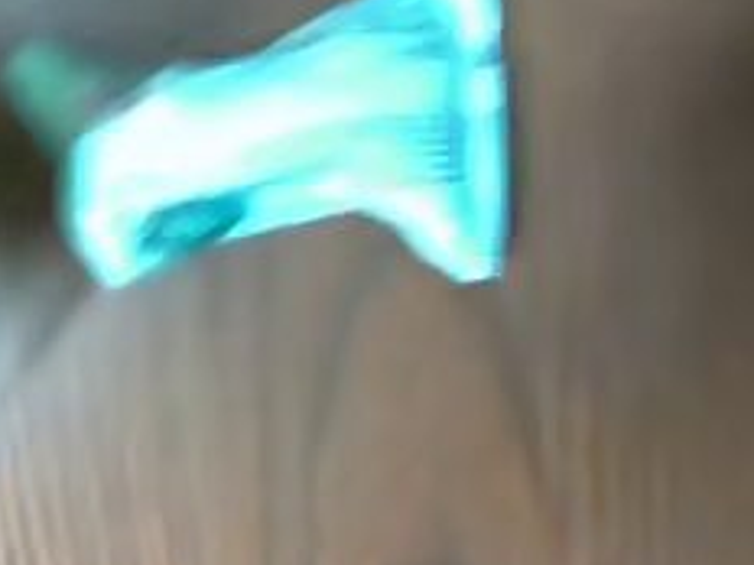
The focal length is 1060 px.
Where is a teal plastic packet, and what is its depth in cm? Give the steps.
Pixel: (339, 125)
Opposite edges: (64, 207), (504, 105)
Size in pixels = √((504 − 64)² + (207 − 105)²) = 452 px
Physical size ≈ 11.7 cm
Depth = focal length × physical size ÷ size in pixels = 1060 × 11.7 ÷ 452 = 27.4 cm
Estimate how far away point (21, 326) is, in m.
0.31
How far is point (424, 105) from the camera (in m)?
0.26
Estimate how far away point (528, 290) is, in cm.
30.8
